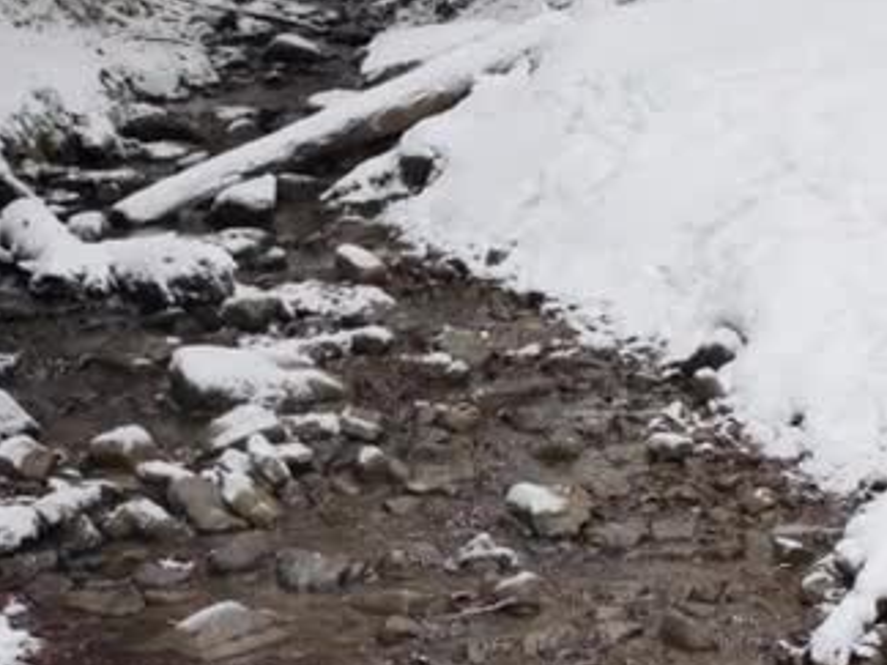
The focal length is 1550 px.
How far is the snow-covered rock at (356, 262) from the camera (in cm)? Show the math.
Opposite edges: (333, 249), (386, 275)
True size ≈ 40.0 cm
Size in pixels = √((386 - 333)² + (275 - 249)²) = 59 px
Distance = focal length · true size / size in pixels = 1550 · 40.0 / 59 = 1050.8 cm
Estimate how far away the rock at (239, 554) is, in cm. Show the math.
Opposite edges: (205, 558), (274, 545)
True size ≈ 33.2 cm
Size in pixels = √((274 - 205)² + (558 - 545)²) = 70 px
Distance = focal length · true size / size in pixels = 1550 · 33.2 / 70 = 735.1 cm
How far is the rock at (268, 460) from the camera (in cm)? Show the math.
Opposite edges: (250, 435), (285, 484)
True size ≈ 31.4 cm
Size in pixels = √((285 - 250)² + (484 - 435)²) = 60 px
Distance = focal length · true size / size in pixels = 1550 · 31.4 / 60 = 811.2 cm
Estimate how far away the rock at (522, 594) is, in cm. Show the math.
Opposite edges: (493, 591), (543, 591)
True size ≈ 22.2 cm
Size in pixels = 543 - 493 = 50 px
Distance = focal length · true size / size in pixels = 1550 · 22.2 / 50 = 688.2 cm
